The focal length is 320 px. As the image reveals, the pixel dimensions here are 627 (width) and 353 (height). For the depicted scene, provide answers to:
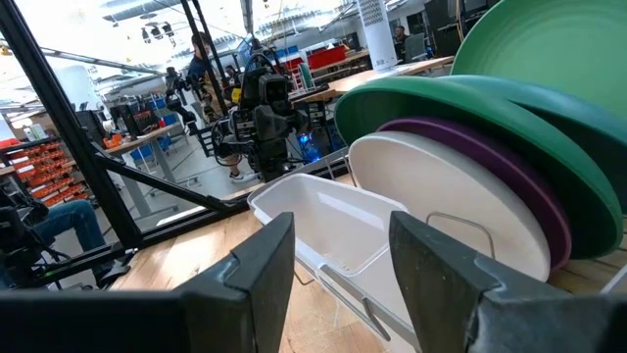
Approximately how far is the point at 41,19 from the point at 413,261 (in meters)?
5.566

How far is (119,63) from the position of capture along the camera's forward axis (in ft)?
14.645

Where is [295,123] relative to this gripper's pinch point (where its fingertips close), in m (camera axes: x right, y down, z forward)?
(-0.046, -0.119, 0.492)

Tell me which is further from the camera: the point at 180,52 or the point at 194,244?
the point at 180,52

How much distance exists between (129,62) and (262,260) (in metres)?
5.465

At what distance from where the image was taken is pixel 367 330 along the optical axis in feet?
1.033

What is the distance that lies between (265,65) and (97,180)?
1.540 ft

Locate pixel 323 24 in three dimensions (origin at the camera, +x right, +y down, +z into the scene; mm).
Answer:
(144, -2264, 4727)

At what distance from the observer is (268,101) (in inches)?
23.65

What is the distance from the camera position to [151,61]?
4674 millimetres

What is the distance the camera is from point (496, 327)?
55mm

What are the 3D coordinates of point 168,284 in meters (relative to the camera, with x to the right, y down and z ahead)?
(-0.265, 0.196, 0.577)

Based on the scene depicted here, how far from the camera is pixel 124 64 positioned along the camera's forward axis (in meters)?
4.524

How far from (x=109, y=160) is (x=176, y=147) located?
4.193 metres

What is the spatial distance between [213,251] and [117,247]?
33.4cm

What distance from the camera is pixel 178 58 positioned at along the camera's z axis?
482.9cm

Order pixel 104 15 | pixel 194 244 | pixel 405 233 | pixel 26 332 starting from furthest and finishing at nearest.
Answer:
pixel 104 15, pixel 194 244, pixel 405 233, pixel 26 332

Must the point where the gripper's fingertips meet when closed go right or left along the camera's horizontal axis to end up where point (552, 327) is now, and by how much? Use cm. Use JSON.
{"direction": "right", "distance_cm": 2.2}

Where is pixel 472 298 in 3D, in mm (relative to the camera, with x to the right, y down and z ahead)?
(31, 23, 61)

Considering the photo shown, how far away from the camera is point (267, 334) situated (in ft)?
0.231

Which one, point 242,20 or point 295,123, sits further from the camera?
point 242,20

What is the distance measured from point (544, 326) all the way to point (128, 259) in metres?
0.883

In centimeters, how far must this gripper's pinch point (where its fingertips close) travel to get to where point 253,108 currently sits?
51.6

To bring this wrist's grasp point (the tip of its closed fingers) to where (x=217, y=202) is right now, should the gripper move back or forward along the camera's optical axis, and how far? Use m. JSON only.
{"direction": "forward", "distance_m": 0.690}

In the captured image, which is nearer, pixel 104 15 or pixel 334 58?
pixel 334 58

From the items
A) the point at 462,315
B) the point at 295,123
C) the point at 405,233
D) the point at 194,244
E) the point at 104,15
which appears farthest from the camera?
the point at 104,15

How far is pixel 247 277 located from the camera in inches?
2.50
